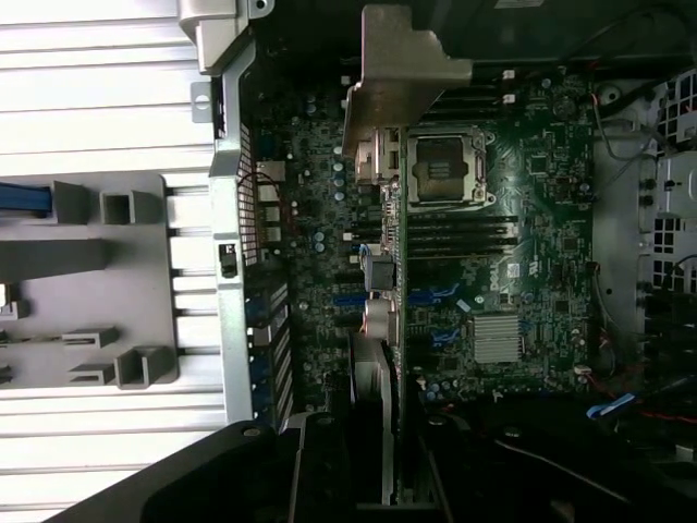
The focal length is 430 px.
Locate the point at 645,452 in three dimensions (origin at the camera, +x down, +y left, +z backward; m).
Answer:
(0.152, -0.244, -0.347)

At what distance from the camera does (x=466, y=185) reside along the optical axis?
0.390 meters

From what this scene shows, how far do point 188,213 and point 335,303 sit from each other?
16.8 centimetres

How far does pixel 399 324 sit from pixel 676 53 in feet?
1.256

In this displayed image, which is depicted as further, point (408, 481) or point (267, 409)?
point (267, 409)

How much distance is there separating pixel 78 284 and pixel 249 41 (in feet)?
0.995

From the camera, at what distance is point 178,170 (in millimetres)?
412

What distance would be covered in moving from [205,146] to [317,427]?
0.363m

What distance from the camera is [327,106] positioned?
0.386m

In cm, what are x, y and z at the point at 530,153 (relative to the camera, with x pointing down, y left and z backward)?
(-10.4, -16.8, -39.0)

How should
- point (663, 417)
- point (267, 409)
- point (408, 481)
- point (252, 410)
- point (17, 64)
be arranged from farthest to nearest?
point (17, 64) > point (663, 417) > point (267, 409) > point (252, 410) > point (408, 481)

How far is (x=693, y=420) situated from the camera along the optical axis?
338mm

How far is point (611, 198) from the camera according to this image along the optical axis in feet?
1.312

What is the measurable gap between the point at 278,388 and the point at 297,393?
0.298 feet

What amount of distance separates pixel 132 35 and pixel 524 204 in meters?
0.400

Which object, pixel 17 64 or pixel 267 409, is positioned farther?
pixel 17 64

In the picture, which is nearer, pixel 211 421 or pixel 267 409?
pixel 267 409

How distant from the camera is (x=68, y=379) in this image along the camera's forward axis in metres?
0.424

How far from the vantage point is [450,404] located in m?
0.369

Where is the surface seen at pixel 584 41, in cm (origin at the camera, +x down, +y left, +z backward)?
(-18.0, -18.9, -33.8)

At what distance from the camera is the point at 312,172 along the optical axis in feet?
1.288

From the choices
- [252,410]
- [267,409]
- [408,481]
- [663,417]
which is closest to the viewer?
[408,481]

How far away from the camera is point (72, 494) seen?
0.442 m
